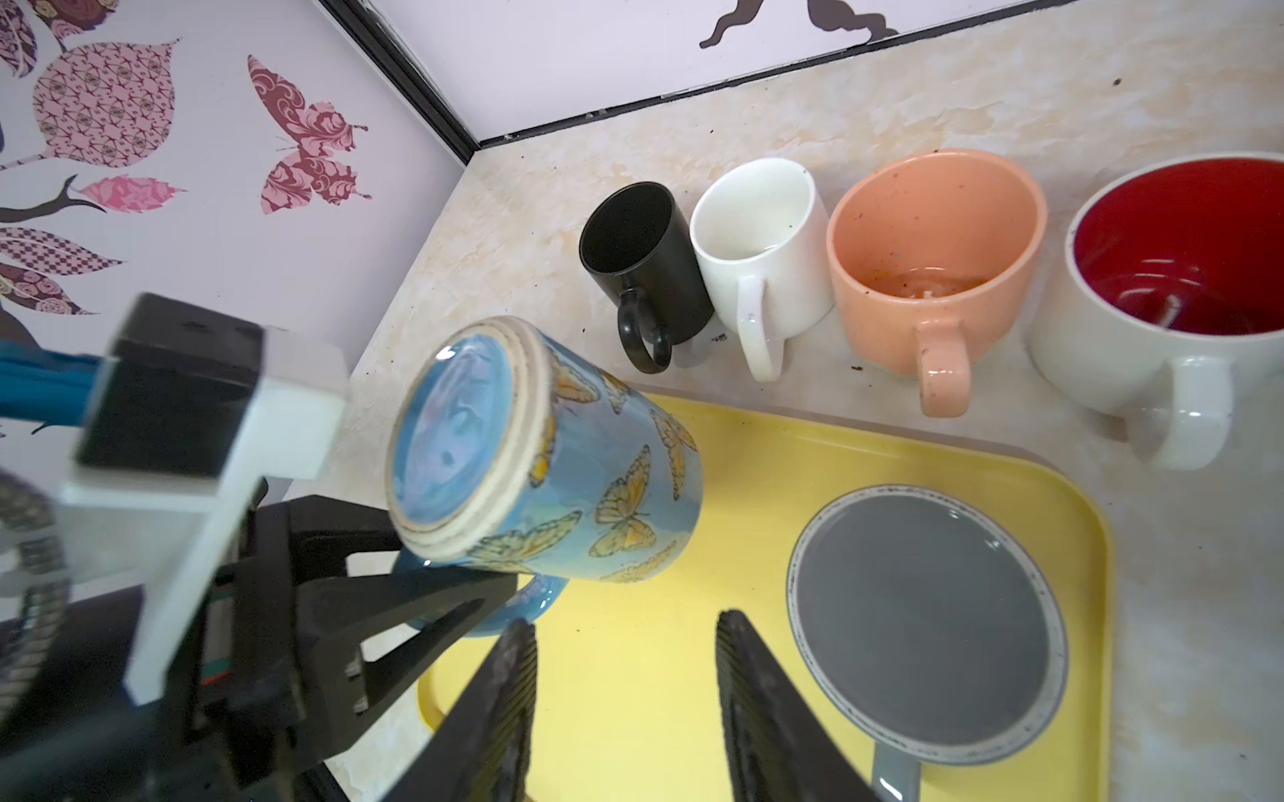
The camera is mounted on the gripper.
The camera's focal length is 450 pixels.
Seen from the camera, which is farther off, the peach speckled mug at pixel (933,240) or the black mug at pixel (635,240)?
Farther: the black mug
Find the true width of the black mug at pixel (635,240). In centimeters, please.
The black mug at pixel (635,240): about 6.8 cm.
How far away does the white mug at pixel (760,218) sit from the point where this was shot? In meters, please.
Approximately 0.328 m.
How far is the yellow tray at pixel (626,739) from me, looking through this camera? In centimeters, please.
Looks like 27.3 cm.
